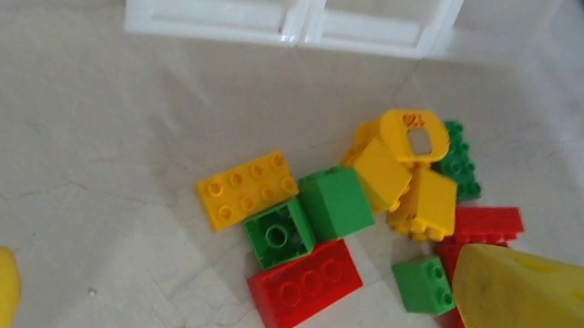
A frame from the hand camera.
Tell me how wide the small green brick located at (423, 287) is. Reply in plain English. That'd be about 3.3 centimeters.
Could a parallel gripper set to 7 centimeters close around the yellow two-by-four brick located at (258, 184)? (yes/no) yes
Give the depth of the small green brick located at (423, 287) relative to the camera. Reply in plain English. The depth is 27.9 centimeters.
